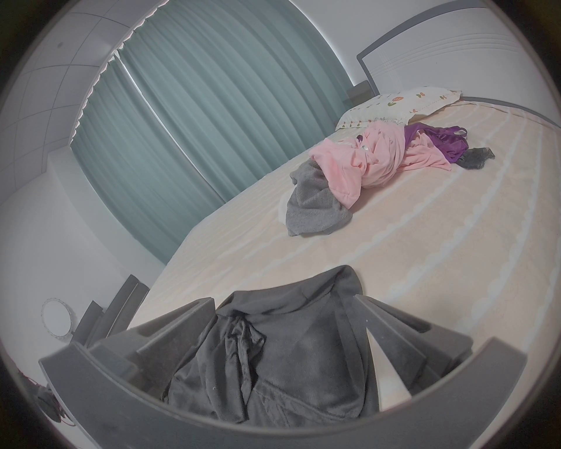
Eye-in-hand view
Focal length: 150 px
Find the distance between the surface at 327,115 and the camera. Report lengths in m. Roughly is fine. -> From the lens, the surface at 327,115 is about 1.20 meters away.
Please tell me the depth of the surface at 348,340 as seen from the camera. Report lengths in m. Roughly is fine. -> Relative to the camera, the surface at 348,340 sits at a depth of 0.11 meters.
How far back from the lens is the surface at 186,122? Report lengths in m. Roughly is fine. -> The camera's distance to the surface at 186,122 comes out to 1.11 meters.
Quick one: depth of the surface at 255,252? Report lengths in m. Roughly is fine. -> In this image, the depth of the surface at 255,252 is roughly 0.36 meters.
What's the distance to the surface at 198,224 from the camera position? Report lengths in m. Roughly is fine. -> From the lens, the surface at 198,224 is about 1.26 meters away.
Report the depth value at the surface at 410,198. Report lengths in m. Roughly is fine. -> The estimated depth of the surface at 410,198 from the camera is 0.20 meters.
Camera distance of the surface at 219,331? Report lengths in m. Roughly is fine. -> The distance from the camera to the surface at 219,331 is 0.20 meters.
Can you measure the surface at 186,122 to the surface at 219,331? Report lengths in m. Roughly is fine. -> The distance of the surface at 186,122 from the surface at 219,331 is about 1.65 meters.
